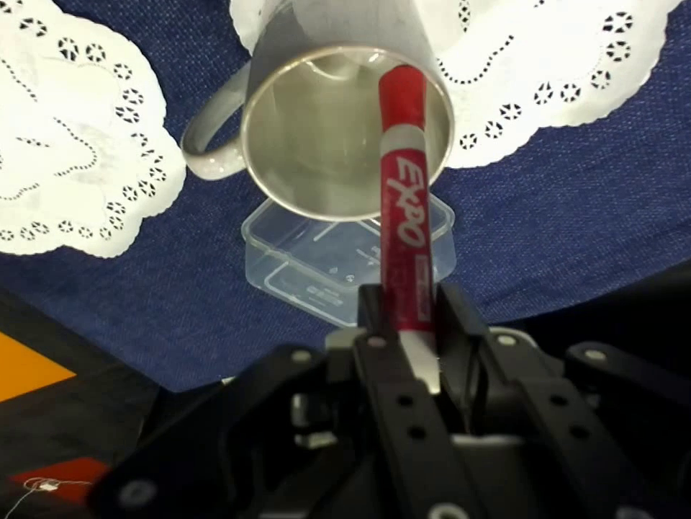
Input: Which is nearer to the camera, would you say: the spot at (26, 348) or the spot at (113, 314)? Format: JSON
Output: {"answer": "spot at (113, 314)"}
Input: What's the distance from my viewpoint to the spot at (312, 445), in mm? Format: JSON
Output: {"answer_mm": 122}
Input: What depth would a depth sensor at the camera report for the spot at (584, 346), in mm? Format: JSON
Output: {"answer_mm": 126}
Input: Kindly provide the distance between the spot at (113, 314) and the spot at (66, 354). (Unit: mm) Format: JSON
Output: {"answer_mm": 1581}
Input: The spot at (66, 354) vs the spot at (467, 70), which is nearer the lens? Format: JSON
Output: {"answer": "spot at (467, 70)"}
Input: Find the distance between the spot at (467, 70) and the spot at (26, 348). (Unit: mm) Format: JSON
Output: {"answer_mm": 1965}
